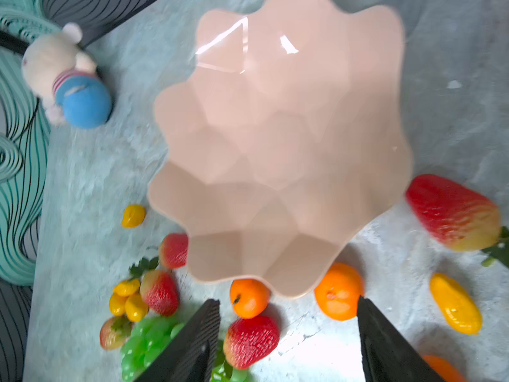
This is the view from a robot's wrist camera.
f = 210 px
Estimate the sideways and vertical offset of the salmon-pink fruit bowl at (279, 149) from the gripper's line of sight.
Answer:
Shift 0.4 cm to the left and 1.7 cm up.
What's the approach-axis offset to the salmon-pink fruit bowl at (279, 149) from the fingertips?
Answer:
The salmon-pink fruit bowl at (279, 149): 16.7 cm.
